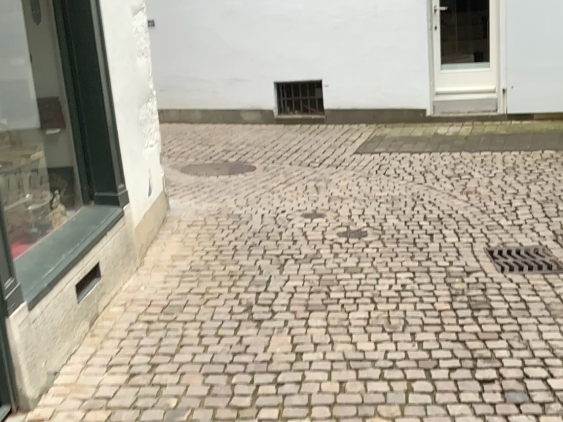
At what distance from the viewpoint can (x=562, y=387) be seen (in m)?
3.14

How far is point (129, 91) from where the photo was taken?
4.90 m

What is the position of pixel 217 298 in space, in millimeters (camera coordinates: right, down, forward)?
(-338, 467, 4372)

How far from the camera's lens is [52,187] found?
479cm

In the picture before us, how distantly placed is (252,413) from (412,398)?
2.03ft

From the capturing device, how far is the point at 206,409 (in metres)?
3.12

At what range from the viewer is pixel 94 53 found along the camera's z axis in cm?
464

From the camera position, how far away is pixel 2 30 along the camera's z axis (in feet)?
15.1

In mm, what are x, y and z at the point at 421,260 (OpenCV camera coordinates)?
(834, 295, 4854)

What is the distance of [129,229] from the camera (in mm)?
4812

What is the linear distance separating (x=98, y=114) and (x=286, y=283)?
4.68 feet

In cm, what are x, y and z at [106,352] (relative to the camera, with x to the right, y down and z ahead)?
(-78, 63, 371)

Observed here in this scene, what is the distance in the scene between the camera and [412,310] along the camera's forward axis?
4055 mm

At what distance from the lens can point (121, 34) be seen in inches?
189
